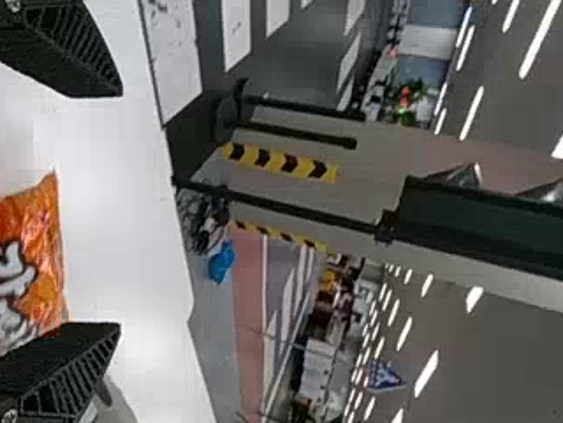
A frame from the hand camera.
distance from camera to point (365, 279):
1428.2 centimeters.
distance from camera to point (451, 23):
1225.7 centimeters.
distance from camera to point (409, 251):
257.8 centimeters.
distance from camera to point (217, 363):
374.9 centimeters.
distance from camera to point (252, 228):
293.0 centimeters.
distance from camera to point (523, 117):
505.7 centimeters.
